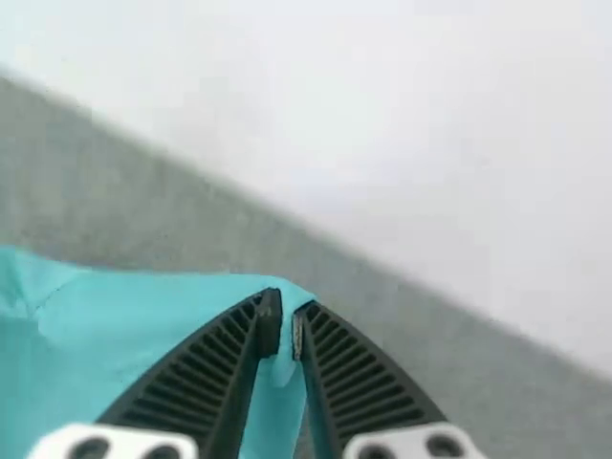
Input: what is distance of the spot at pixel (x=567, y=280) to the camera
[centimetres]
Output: 44.5 centimetres or so.
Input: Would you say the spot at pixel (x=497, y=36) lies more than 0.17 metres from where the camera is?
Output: Yes
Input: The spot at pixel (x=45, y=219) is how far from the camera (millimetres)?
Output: I'd estimate 426 millimetres.
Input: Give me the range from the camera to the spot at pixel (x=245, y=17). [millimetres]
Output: About 344 millimetres from the camera.
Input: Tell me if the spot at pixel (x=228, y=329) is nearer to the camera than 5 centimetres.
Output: No
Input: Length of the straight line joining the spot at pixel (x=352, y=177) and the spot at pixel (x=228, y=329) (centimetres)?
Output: roughly 34.5 centimetres
